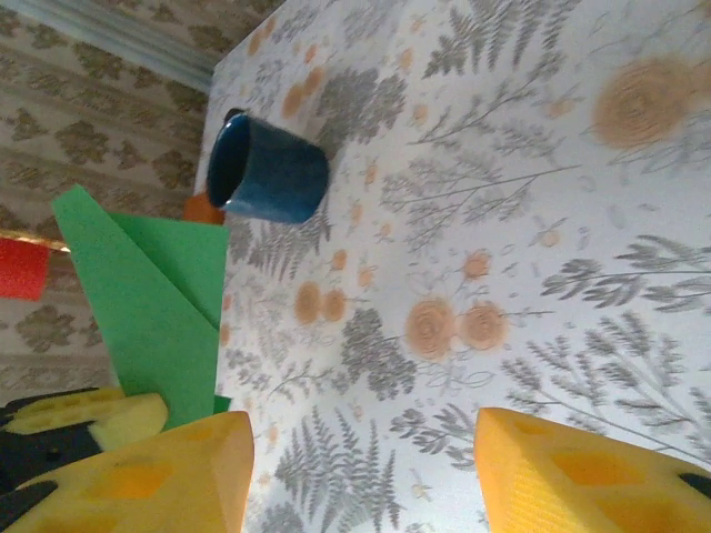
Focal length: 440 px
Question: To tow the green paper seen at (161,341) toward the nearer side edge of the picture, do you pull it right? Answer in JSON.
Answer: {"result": "no"}

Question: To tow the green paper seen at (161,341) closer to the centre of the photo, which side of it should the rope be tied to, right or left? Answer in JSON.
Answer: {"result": "right"}

